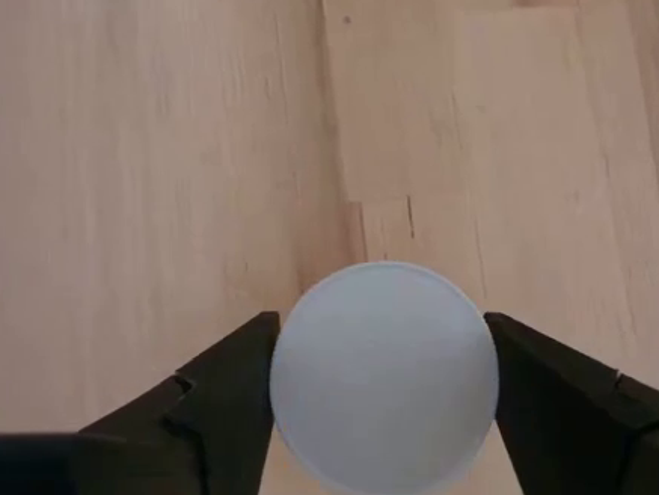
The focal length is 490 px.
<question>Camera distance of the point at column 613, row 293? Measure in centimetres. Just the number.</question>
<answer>16.4</answer>
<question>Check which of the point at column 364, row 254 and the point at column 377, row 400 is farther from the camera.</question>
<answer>point at column 364, row 254</answer>
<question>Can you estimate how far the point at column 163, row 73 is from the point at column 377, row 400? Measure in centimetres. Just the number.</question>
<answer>13.4</answer>
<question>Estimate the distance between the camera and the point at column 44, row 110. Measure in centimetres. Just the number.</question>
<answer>17.1</answer>
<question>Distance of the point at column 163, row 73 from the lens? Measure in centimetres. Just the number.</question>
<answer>17.3</answer>
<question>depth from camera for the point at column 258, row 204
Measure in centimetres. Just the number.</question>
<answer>16.8</answer>
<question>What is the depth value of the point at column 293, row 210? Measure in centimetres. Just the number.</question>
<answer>16.7</answer>
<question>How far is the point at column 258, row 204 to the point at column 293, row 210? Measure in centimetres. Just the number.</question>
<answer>1.2</answer>
